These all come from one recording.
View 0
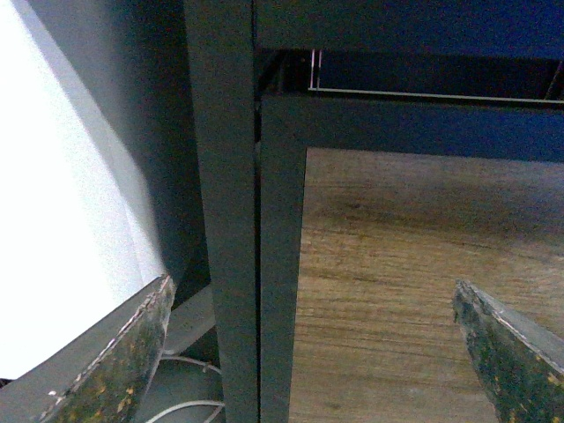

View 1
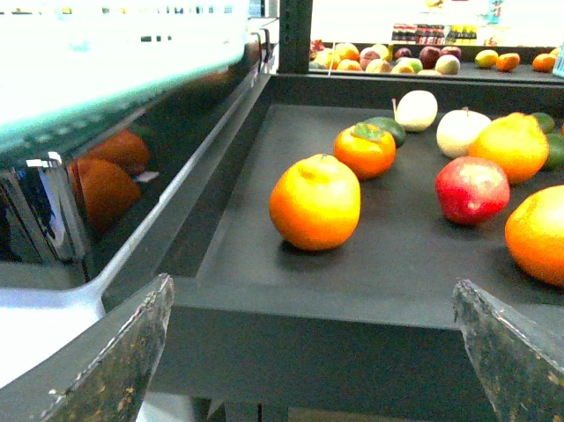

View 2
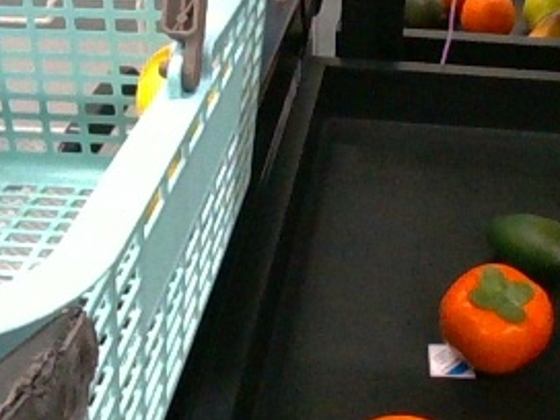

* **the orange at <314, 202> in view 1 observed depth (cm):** 31
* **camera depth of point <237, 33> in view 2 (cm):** 40
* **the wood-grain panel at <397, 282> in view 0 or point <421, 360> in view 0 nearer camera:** wood-grain panel at <397, 282> in view 0
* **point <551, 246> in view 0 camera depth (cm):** 23
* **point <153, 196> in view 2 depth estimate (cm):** 24
